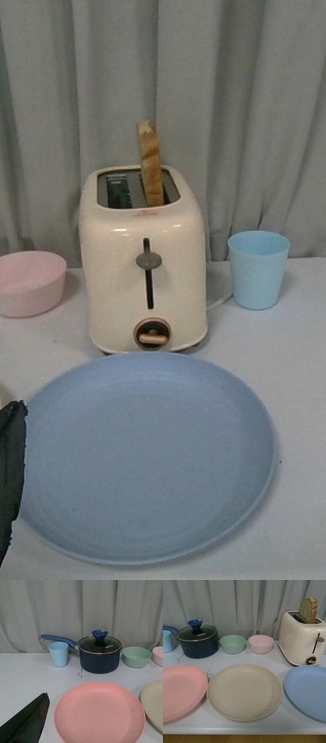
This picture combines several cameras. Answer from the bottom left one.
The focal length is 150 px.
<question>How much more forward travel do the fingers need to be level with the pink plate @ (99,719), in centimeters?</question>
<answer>19</answer>
